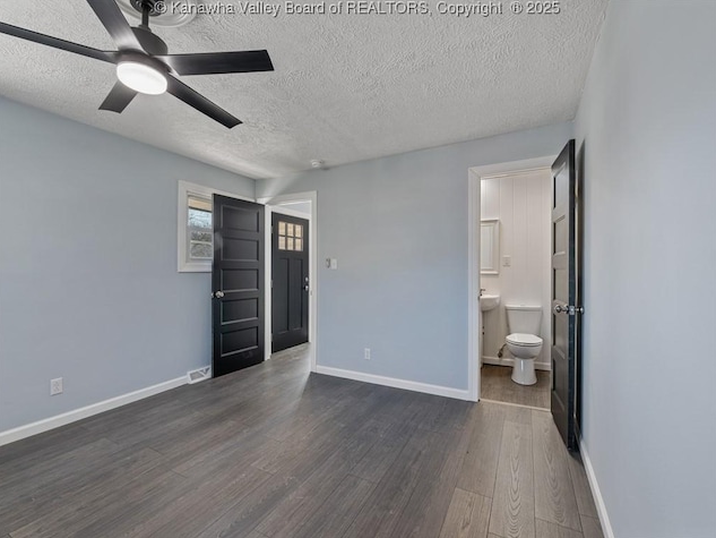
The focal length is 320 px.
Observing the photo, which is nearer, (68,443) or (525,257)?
(68,443)

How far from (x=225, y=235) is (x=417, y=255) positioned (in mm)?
2230

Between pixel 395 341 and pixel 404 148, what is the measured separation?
6.46ft

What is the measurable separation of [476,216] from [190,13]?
99.0 inches

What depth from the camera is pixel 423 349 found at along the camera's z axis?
3174 mm

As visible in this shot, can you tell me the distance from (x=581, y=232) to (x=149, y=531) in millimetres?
2930

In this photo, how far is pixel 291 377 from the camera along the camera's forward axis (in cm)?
361

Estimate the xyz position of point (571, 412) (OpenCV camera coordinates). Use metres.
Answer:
(1.44, 0.97, 2.15)

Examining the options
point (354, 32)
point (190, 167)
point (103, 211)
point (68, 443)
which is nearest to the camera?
point (354, 32)

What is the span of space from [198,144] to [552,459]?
386cm

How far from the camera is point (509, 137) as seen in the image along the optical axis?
111 inches

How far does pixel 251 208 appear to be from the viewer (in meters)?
4.06

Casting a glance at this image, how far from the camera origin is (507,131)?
2.80m

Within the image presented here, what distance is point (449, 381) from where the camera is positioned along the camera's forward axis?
3.05 metres

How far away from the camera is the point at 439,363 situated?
3.10 metres

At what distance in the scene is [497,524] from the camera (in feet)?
5.01

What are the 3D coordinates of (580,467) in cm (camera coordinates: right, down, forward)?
(138, 122, 196)

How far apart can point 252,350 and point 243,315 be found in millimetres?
470

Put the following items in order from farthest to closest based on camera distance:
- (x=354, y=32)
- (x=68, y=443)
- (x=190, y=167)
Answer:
(x=190, y=167) > (x=68, y=443) > (x=354, y=32)

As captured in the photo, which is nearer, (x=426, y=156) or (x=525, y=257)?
(x=426, y=156)

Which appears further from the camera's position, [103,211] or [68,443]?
[103,211]

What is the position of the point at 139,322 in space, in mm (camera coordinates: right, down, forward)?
(-2097, 508, 3042)

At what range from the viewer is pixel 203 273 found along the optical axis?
3.64m
